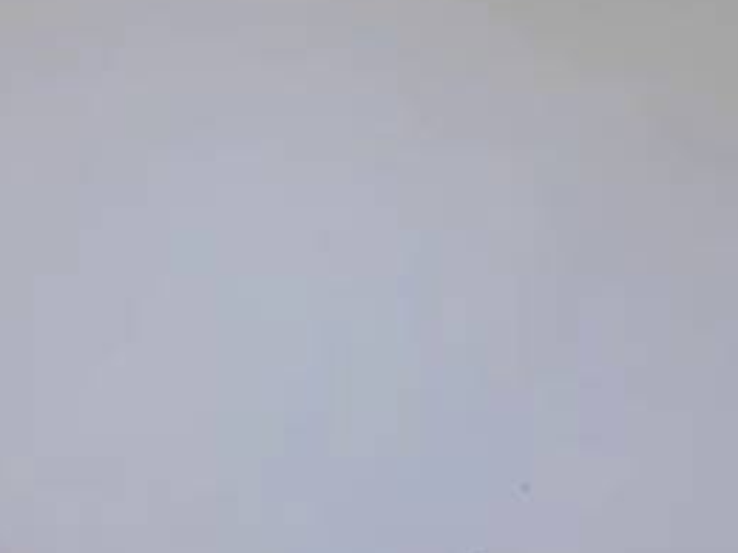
The spot at <378, 435> to the spot at <552, 395>, how far, in centimetres? -> 5.3 cm or so.
From where this photo was taken, how far away is the spot at <603, 364>, in centimetres? -> Roughly 41.8 cm.
Estimate the camera's range to the spot at <537, 15>. (Unit: centimetres) -> It's roughly 53.1 cm from the lens.
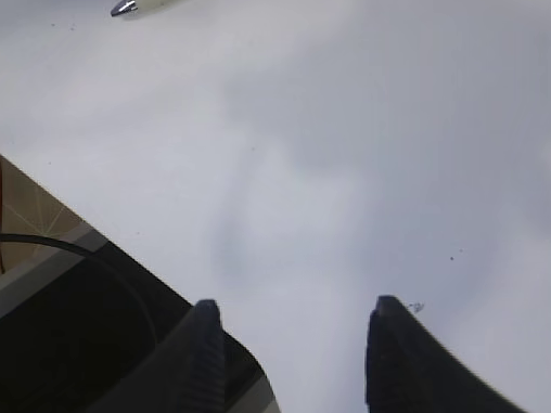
The spot at <230, 315> to the spot at <259, 346>, how far, in centimetres? -> 2.2 cm or so.
From where this photo was taken, how far away is the spot at <357, 21>, in centimetres? -> Roughly 26.5 cm.
Estimate the camera's range to the spot at <230, 315>. (Unit: centimetres) -> It's roughly 28.5 cm from the lens.
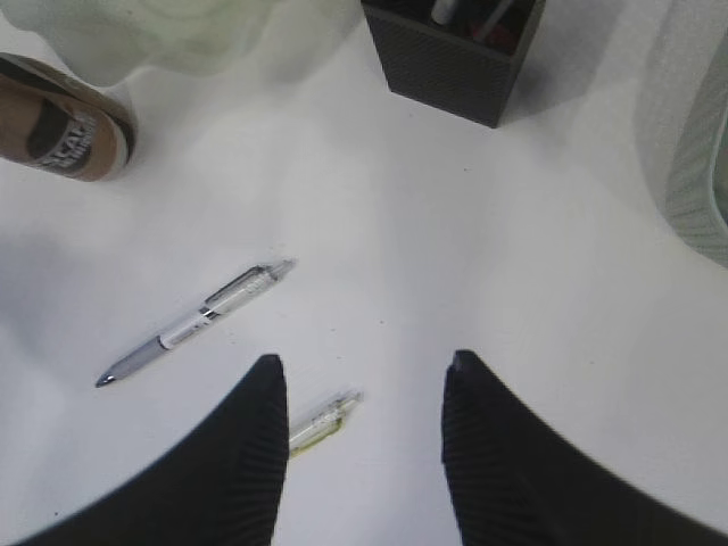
The spot at <117, 449> to the spot at <152, 207>, how far, in centimetres? -> 16.0 cm or so.
From where this photo was taken, how far away is the spot at <297, 313>, in centimetres? -> Roughly 35.3 cm.
Estimate the camera's range to the spot at <295, 493>. (Unit: centimetres) -> It's roughly 34.8 cm from the lens.
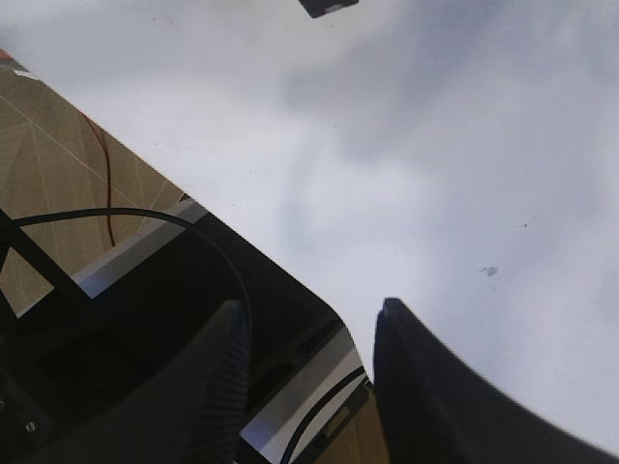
The spot at <62, 396> to the spot at <301, 150>, how far, in centimetres? -> 24.6 cm or so.
From where this photo was taken, how far away is the spot at <591, 317>, in centimetres? -> Roughly 24.2 cm.
Estimate the camera's range to the spot at <62, 396>. (Unit: centimetres) -> It's roughly 33.8 cm from the lens.
